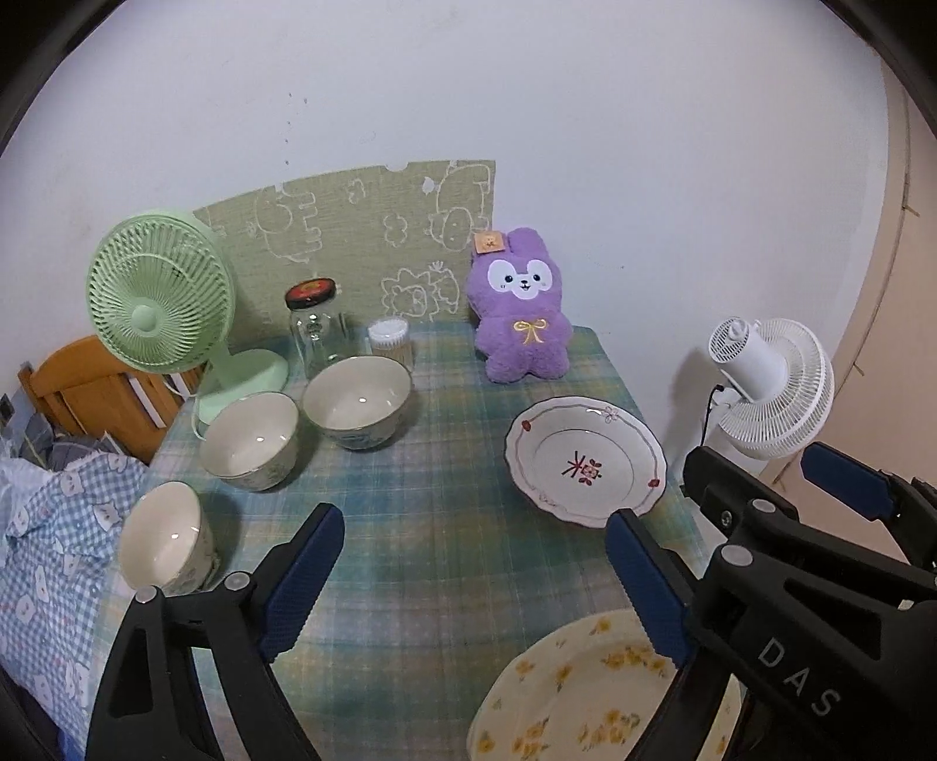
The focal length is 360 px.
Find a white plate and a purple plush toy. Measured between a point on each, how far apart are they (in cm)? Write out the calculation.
White plate: pixel (584, 458), depth ~ 38.5 cm
Purple plush toy: pixel (512, 286), depth ~ 45.4 cm
Gap across the image ~ 22.8 cm
Depth gap = 45.4 - 38.5 = 6.9 cm
Total distance = sqrt(gap across the image**2 + depth gap**2) = sqrt(22.8**2 + 6.9**2) = 23.8 cm
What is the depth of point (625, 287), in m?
0.570
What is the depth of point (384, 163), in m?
0.407
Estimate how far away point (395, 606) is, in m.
0.272
